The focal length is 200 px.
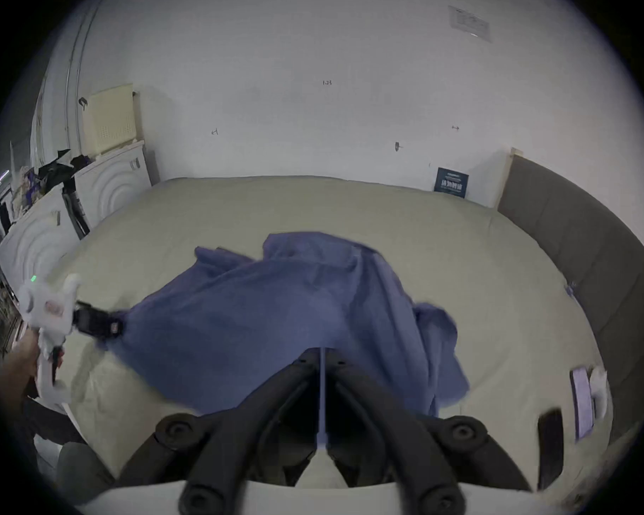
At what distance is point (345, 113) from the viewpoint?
29.60 inches

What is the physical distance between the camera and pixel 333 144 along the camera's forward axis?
2.776 feet

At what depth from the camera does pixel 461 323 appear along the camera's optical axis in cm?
27.4

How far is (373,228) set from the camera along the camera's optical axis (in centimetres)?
51.0

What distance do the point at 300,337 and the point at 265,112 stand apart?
3.317 ft

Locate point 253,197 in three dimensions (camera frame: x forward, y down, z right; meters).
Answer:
(0.686, -0.219, -0.250)

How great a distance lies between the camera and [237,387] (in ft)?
0.668

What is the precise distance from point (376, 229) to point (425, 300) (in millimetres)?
246

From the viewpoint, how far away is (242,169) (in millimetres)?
995

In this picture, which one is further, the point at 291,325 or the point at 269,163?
the point at 269,163

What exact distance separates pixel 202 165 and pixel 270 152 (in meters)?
0.482

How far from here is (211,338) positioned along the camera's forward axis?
254 mm

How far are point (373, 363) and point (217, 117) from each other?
1263 mm

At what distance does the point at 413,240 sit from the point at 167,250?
63.3cm

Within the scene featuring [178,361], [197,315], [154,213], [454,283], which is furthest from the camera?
[154,213]

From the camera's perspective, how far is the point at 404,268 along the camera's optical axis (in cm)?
38.5

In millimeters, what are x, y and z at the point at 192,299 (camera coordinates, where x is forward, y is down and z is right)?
(300, 72, -227)

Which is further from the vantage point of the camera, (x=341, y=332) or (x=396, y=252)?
(x=396, y=252)

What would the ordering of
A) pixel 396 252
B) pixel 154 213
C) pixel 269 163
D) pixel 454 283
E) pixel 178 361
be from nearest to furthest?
pixel 178 361, pixel 454 283, pixel 396 252, pixel 154 213, pixel 269 163

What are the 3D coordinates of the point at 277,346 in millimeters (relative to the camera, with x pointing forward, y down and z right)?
(251, 121, -61)

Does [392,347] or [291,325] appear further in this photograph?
[291,325]

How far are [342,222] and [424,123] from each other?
67.0 centimetres

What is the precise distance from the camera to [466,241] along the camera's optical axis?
18.41 inches
